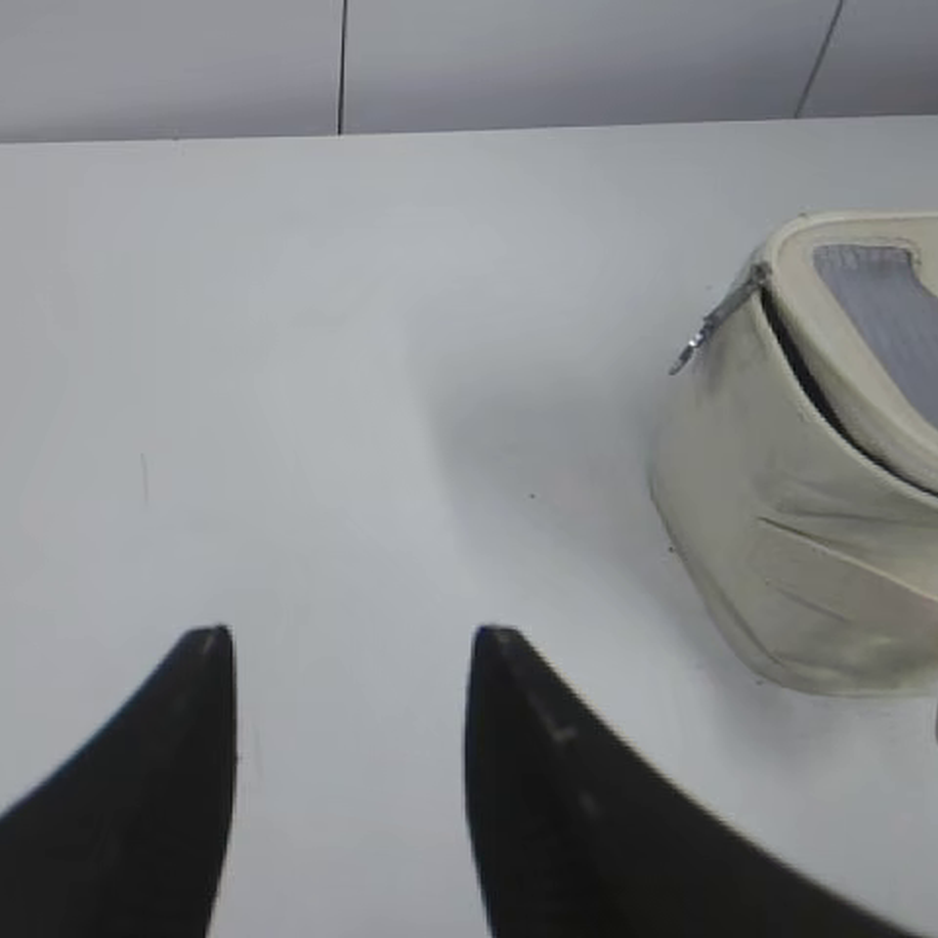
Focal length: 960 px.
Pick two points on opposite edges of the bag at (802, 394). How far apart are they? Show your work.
Actual size: about 19.0 cm
Edge pixels: (802, 217), (802, 688)
Size in pixels = 688 - 217 = 471 px
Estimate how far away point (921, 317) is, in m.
0.355
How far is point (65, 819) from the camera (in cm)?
7.6
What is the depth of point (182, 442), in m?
0.476
